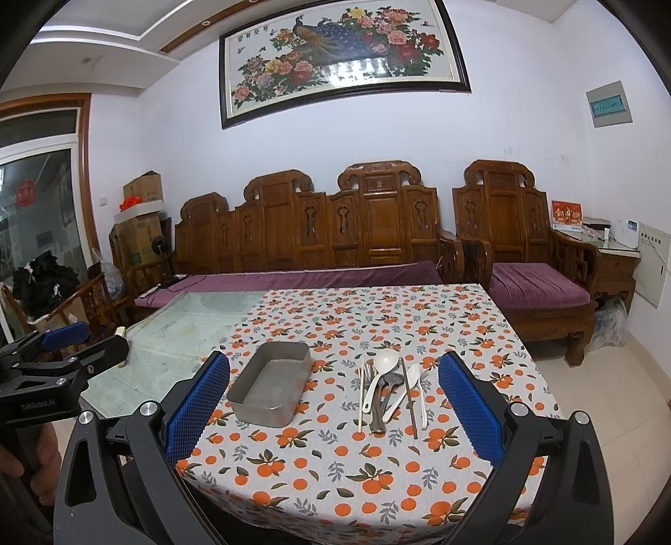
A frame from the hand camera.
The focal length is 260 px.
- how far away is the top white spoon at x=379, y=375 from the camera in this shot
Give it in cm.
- about 49.0 centimetres
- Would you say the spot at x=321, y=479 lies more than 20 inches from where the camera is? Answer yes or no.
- no
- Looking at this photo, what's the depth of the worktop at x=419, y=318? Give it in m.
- about 0.712 metres
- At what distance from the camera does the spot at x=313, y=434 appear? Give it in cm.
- about 38.6 centimetres
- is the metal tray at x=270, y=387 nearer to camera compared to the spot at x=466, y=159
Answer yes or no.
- yes
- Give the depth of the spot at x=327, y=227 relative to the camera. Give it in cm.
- about 162.9 centimetres
